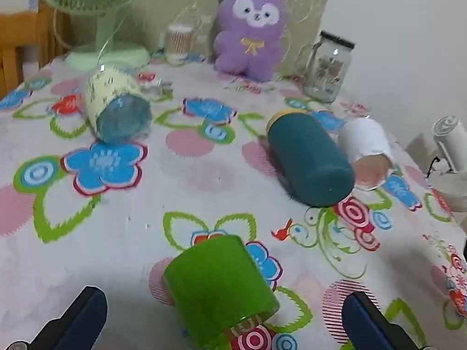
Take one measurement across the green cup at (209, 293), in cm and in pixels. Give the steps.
Real span: about 4.8 cm
Opposite edges: (177, 310), (258, 269)
Span in pixels = sqrt((258 - 177)^2 + (310 - 269)^2) = 91 px
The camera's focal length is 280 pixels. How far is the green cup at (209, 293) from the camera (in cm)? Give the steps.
Depth = focal length * real span / span in pixels = 280 * 4.8 / 91 = 14.8 cm
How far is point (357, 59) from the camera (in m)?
0.585
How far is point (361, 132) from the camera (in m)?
0.297
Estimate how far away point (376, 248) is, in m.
0.244
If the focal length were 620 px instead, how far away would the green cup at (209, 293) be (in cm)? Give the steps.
Depth = focal length * real span / span in pixels = 620 * 4.8 / 91 = 32.7 cm
